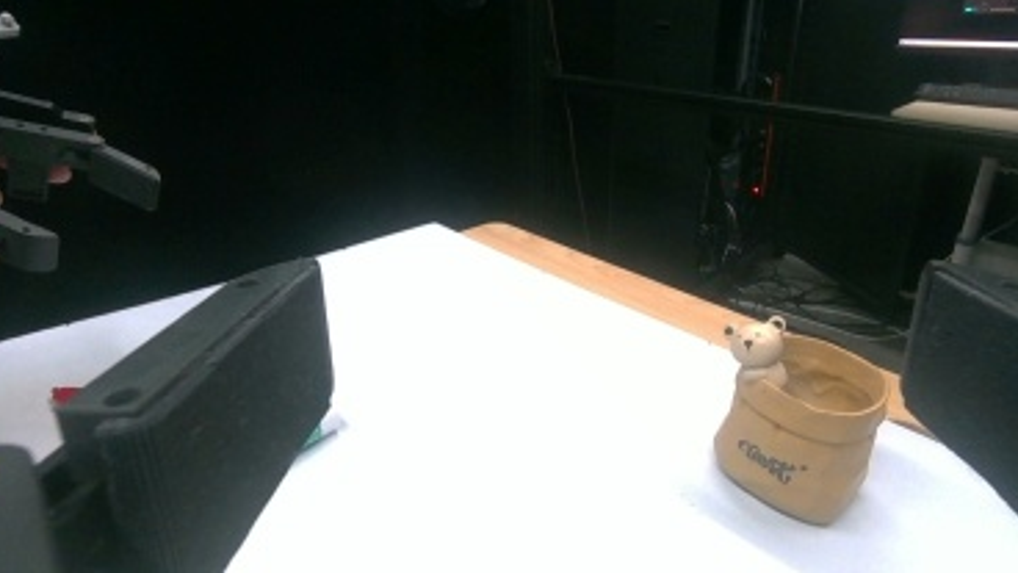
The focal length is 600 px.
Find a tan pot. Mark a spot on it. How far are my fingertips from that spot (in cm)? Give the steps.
Where the fingertips would meet: at (597, 275), depth ≈ 11.2 cm
Tan pot: at (798, 441), depth ≈ 30.7 cm
Ahead = object depth - fingertip depth = 30.7 - 11.2 = 19.5 cm
Right of the fingertips ≈ 11.8 cm
Down from the fingertips ≈ 9.7 cm
Total distance = √(ahead² + right² + down²) = √(19.5² + 11.8² + 9.7²) = 24.8 cm
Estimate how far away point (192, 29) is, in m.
1.046
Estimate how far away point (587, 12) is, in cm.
141.6
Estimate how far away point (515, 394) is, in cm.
43.1
